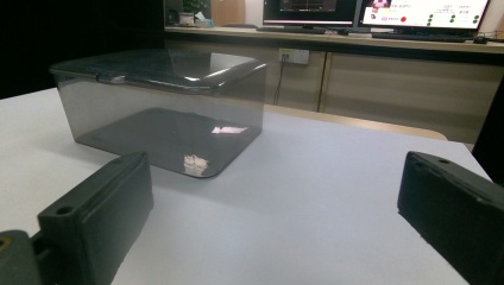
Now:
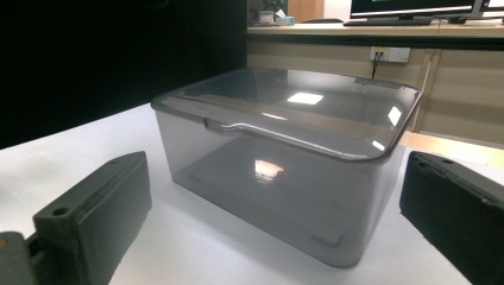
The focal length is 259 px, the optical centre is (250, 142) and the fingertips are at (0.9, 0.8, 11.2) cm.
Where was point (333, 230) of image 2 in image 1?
[197, 152]
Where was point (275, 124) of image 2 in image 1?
[148, 75]
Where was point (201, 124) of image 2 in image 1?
[94, 81]
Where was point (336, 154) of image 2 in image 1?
[181, 87]
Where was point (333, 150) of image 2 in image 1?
[179, 85]
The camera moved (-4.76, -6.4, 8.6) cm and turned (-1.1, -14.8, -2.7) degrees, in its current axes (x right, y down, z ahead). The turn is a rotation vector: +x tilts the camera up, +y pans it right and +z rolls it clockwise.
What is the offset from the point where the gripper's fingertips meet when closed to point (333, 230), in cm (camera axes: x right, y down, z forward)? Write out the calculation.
Same point in image 1: (197, 152)
Lens distortion: small
Corrected for the turn = (197, 152) rotated by (1.1, 14.8, 2.7) degrees = (264, 146)
Shift in y = 146 - 230 = -84 px
Pixels from centre = 146 - 142 = 4 px
Depth = (focal length * move down - pixels from centre * move ahead) / shift = (259 * (-6.4) - 4 * 8.6) / (-84) = (-1657.6 - 34.4) / (-84) = -1692 / (-84) = 20.1 cm
Right of the camera = (x - centre x) * depth / focal length = (333 - 250) * 20.1 / 259 = 6.4 cm
Down from the camera = (y - centre y) * depth / focal length = (230 - 142) * 20.1 / 259 = 6.8 cm
Offset = (right, down, depth) - fingertips = (6.4, 6.8, 20.1) - (0.9, 0.8, 11.2) = (5.5, 6.0, 8.9) cm
Between the fingers? no
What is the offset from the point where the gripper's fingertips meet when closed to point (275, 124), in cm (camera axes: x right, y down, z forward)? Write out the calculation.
Same point in image 1: (148, 75)
Lens distortion: small
Corrected for the turn = (148, 75) rotated by (1.1, 14.8, 2.7) degrees = (222, 71)
Shift in x = 222 - 275 = -53 px
Pixels from centre = 222 - 250 = -28 px
Depth = (focal length * move right - pixels from centre * move ahead) / shift = (259 * (-4.76) - (-28) * 8.6) / (-53) = (-1232.84 - (-240.8)) / (-53) = -992.04 / (-53) = 18.7 cm
Right of the camera = (x - centre x) * depth / focal length = (275 - 250) * 18.7 / 259 = 1.8 cm
Down from the camera = (y - centre y) * depth / focal length = (124 - 142) * 18.7 / 259 = -1.3 cm
Offset = (right, down, depth) - fingertips = (1.8, -1.3, 18.7) - (0.9, 0.8, 11.2) = (0.9, -2.1, 7.5) cm
Between the fingers? no
